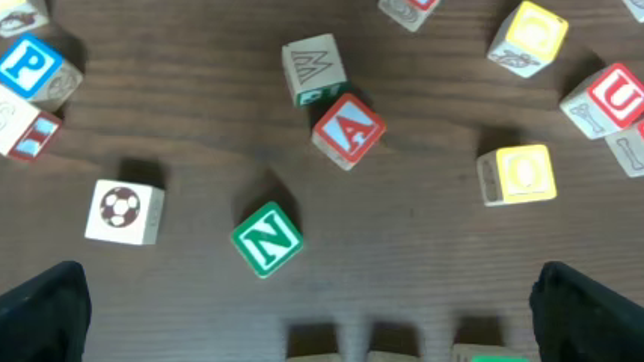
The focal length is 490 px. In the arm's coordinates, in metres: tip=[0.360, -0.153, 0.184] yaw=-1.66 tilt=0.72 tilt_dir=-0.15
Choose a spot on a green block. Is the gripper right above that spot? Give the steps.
Green block: at (267, 239)
Going straight down, the gripper lands at: (285, 265)
Gap right in the image ≈ -0.010 m
Gap up in the image ≈ 0.013 m
Image right, in the arm's axes = (cos(yaw), sin(yaw)) = (cos(-1.66), sin(-1.66)) = (-0.089, -0.996)
Image up, in the arm's axes = (-sin(yaw), cos(yaw)) = (0.996, -0.089)
Move = gap right × image right + gap up × image up = -0.010 × (-0.089, -0.996) + 0.013 × (0.996, -0.089) = (0.014, 0.009) m
Goal = tip + move = (0.360, -0.153) + (0.014, 0.009) = (0.374, -0.144) m
Length of the move = √(0.014² + 0.009²) = 0.017 m
Lined up (within 0.02 m)? 0.017 < 0.02, so yes
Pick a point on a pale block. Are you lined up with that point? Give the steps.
Pale block: at (127, 202)
Going straight down, the gripper lands at: (285, 265)
Gap right in the image ≈ -0.084 m
Gap up in the image ≈ 0.031 m
Image right, in the arm's axes = (cos(yaw), sin(yaw)) = (cos(-1.66), sin(-1.66)) = (-0.089, -0.996)
Image up, in the arm's axes = (-sin(yaw), cos(yaw)) = (0.996, -0.089)
Move = gap right × image right + gap up × image up = -0.084 × (-0.089, -0.996) + 0.031 × (0.996, -0.089) = (0.038, 0.081) m
Goal = tip + move = (0.360, -0.153) + (0.038, 0.081) = (0.398, -0.072) m
Length of the move = √(0.038² + 0.081²) = 0.089 m
Lined up (within 0.02 m)? 0.089 ≥ 0.02, so no
